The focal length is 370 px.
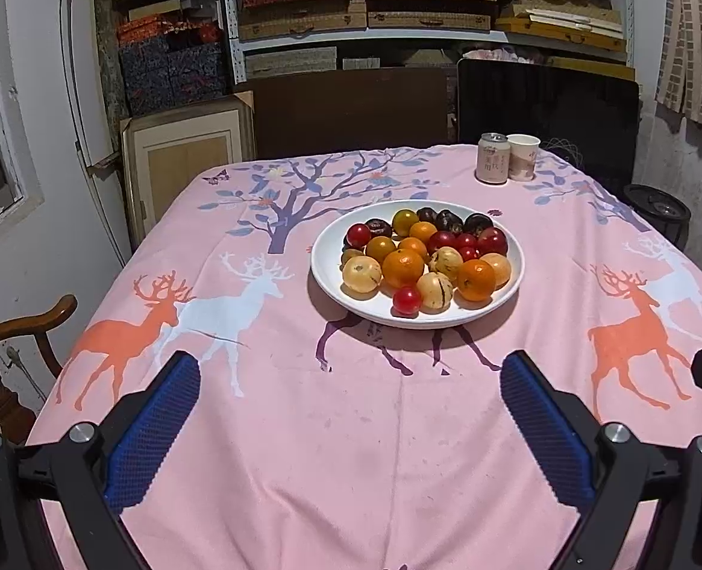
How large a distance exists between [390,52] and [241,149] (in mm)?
771

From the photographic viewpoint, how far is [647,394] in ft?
0.865

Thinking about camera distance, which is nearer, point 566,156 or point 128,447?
point 128,447

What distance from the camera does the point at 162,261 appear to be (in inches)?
19.18

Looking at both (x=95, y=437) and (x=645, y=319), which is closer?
(x=95, y=437)

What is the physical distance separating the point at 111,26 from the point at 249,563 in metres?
1.989

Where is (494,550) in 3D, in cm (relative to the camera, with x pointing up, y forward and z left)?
(-18.0, 18.7, -9.4)

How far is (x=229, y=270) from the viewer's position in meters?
0.466

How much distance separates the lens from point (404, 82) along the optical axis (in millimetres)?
1358

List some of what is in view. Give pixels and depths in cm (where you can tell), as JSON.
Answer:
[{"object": "wooden chair", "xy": [9, 414]}, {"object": "paper cup", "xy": [523, 156], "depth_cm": 64.2}, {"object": "drink can", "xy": [493, 158], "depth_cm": 63.8}, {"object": "pink deer-print tablecloth", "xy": [354, 458], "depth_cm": 26.8}, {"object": "white plate", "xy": [510, 290], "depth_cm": 36.3}]

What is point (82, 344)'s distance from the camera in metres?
0.351

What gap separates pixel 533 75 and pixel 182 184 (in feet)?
5.243

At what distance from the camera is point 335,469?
0.261 m

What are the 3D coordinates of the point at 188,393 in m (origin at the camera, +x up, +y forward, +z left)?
(-0.035, 0.107, 0.051)

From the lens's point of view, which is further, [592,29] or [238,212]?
[592,29]

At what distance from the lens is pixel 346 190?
67.5 cm

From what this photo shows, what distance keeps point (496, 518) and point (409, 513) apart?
62 mm

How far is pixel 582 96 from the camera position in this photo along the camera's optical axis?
126.9 centimetres
